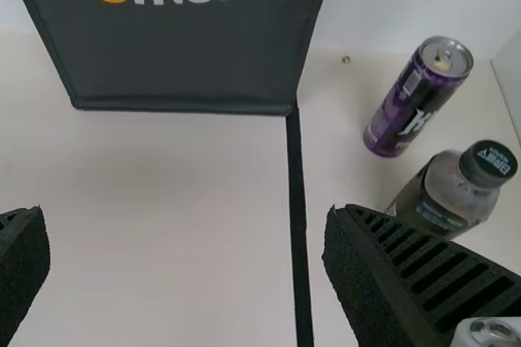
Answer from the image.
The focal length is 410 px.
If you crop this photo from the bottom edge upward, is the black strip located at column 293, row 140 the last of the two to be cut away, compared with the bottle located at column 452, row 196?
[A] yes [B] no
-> A
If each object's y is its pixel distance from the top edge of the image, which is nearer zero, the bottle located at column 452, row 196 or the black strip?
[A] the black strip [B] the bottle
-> A
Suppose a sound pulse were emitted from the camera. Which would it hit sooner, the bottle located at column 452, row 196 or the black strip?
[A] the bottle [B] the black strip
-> A
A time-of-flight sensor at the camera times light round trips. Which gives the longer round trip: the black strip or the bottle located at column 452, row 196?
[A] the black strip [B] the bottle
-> A
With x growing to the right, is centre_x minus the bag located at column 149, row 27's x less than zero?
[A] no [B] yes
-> A
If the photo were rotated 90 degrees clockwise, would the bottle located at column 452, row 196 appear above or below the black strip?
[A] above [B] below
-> B
